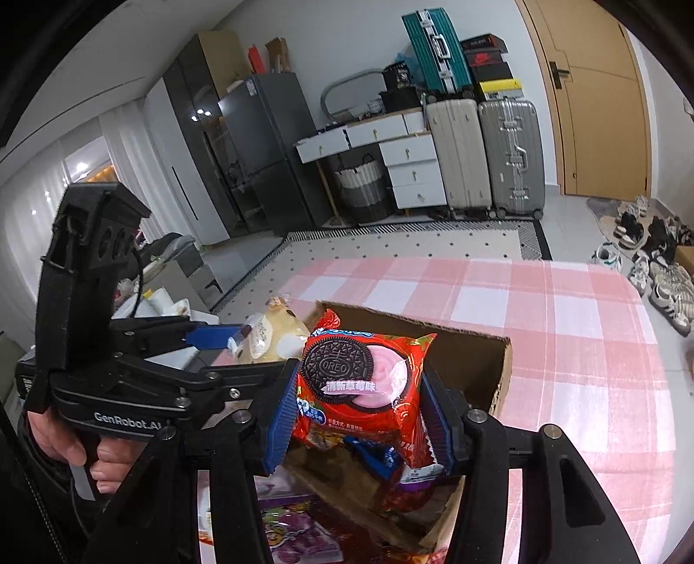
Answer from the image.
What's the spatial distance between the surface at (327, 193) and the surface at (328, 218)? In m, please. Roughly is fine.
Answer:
0.3 m
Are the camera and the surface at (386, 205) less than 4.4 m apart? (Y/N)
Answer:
Y
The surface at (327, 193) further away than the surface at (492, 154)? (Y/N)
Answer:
Y
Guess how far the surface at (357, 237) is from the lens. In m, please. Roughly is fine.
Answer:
2.0 m
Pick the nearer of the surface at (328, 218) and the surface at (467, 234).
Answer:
the surface at (467, 234)
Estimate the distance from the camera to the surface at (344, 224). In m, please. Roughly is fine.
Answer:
2.3 m
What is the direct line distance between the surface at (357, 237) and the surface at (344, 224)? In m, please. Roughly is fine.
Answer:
0.4 m
